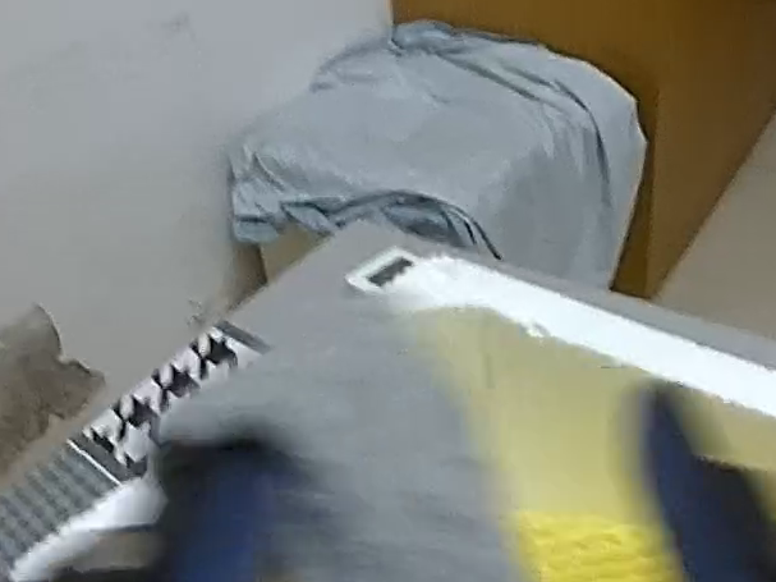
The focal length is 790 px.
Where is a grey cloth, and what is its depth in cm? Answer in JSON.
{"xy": [496, 147], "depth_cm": 120.3}
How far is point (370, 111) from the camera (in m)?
1.354
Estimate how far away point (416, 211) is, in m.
1.118
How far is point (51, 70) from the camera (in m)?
1.010
